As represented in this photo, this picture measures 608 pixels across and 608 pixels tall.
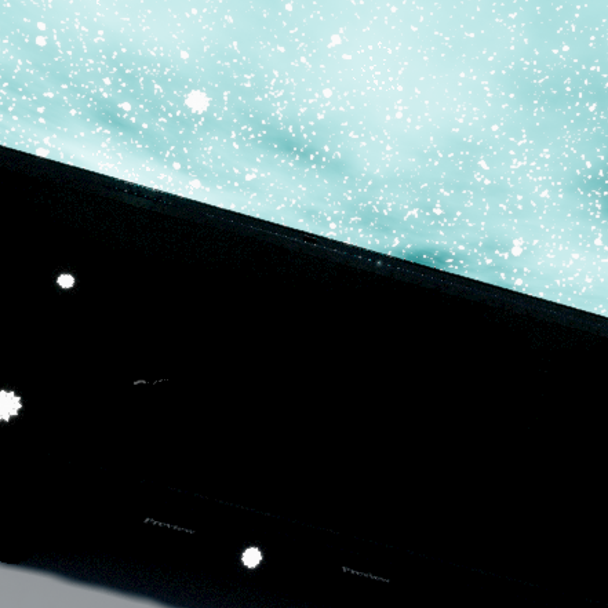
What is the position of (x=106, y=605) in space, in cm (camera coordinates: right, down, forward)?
(-165, 256, 404)

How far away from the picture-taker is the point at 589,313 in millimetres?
4365

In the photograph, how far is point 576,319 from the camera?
433cm

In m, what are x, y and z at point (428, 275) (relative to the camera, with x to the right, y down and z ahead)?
(1.32, -0.32, 4.52)

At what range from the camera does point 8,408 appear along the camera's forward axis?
2.91 metres

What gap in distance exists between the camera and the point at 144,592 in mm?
4331

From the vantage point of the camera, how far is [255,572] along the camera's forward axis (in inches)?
202

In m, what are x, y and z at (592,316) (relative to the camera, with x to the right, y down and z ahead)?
(3.07, 0.12, 4.38)

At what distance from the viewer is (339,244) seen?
4.60m

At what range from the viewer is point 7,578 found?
4129 millimetres

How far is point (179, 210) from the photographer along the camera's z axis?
15.3 feet

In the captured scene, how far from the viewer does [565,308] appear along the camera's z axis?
4403 millimetres
